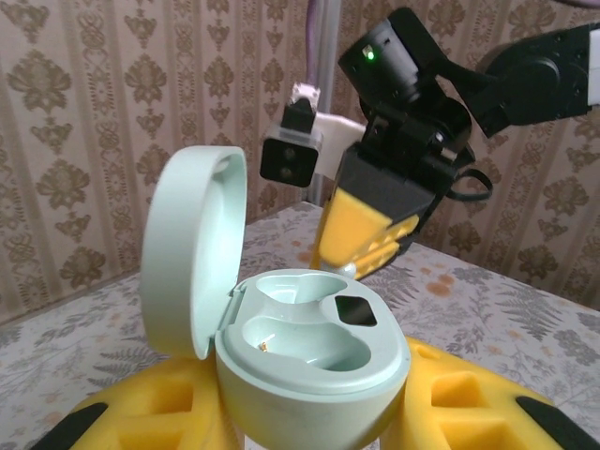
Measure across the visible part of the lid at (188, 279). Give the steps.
Actual span ≈ 3.7 cm
Edges: (179, 356), (204, 146)
Apparent span = √((204 - 179)² + (356 - 146)²) = 211 px
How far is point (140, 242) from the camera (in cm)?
63.5
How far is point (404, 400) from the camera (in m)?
0.061
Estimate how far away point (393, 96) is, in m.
0.282
